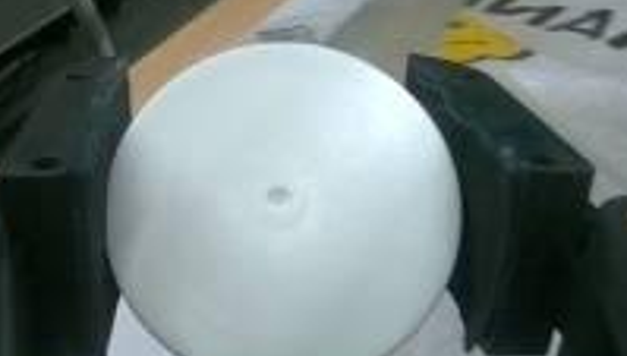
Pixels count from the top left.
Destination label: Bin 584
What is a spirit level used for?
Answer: A spirit level is used to check whether a surface is level or upright.
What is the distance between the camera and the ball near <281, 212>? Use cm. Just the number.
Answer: 8.7
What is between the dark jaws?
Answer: A round white object
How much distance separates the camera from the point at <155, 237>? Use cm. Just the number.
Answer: 8.6
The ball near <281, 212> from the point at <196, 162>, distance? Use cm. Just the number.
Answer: 1.3
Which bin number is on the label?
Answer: The label says bin 584.
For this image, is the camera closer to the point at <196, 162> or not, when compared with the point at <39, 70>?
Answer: Yes.
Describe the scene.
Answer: A smooth, round white object with a small mark near its middle sits between two dark gripper jaws. Behind it are a wood-colored surface and a pale sheet with dark lettering and a yellow patch.
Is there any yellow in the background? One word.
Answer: Yes
